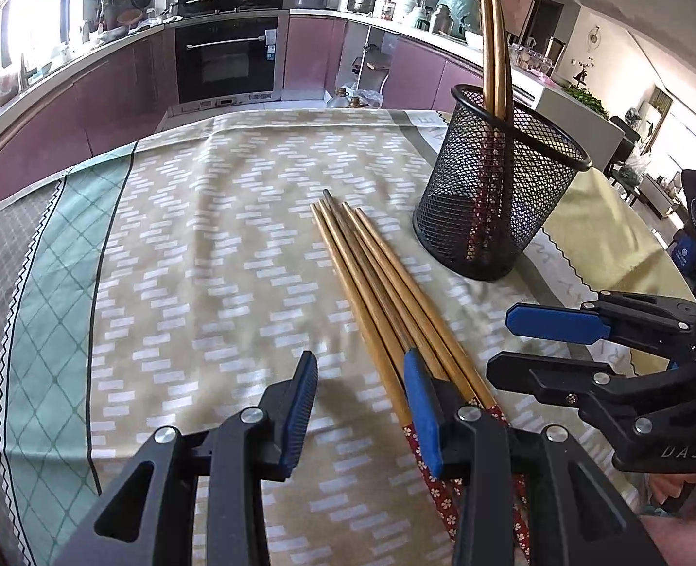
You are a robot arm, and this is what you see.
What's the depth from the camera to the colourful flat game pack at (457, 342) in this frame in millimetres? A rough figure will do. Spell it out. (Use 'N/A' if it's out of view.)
N/A

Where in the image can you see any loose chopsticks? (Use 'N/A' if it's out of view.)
(382, 303)

